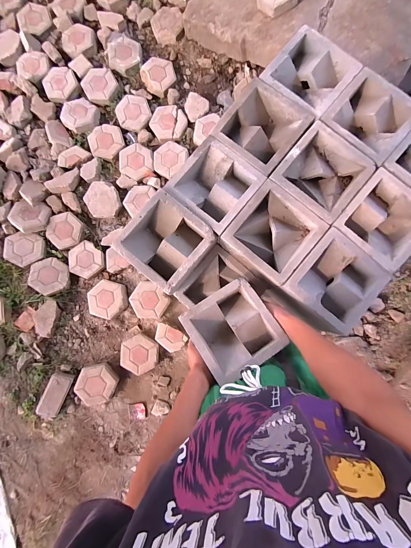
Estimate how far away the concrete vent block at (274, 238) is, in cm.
68.5
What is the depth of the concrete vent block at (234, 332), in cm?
62.2
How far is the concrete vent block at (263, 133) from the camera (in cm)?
68.8
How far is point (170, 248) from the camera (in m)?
0.622
